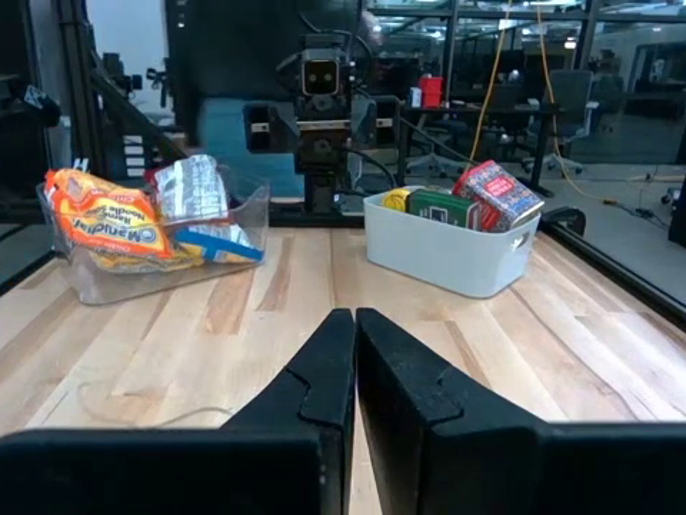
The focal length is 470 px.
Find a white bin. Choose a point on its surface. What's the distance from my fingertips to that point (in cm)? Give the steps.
Where the fingertips would meet: pixel (365, 335), depth ≈ 10.9 cm
White bin: pixel (472, 262), depth ≈ 51.6 cm
Ahead = object depth - fingertip depth = 51.6 - 10.9 = 40.7 cm
Right of the fingertips ≈ 15.8 cm
Down from the fingertips ≈ -1.1 cm
Total distance = √(ahead² + right² + down²) = √(40.7² + 15.8² + (-1.1)²) = 43.7 cm
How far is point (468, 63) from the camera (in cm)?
423.1
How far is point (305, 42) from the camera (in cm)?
60.8
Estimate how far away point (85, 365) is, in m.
0.405
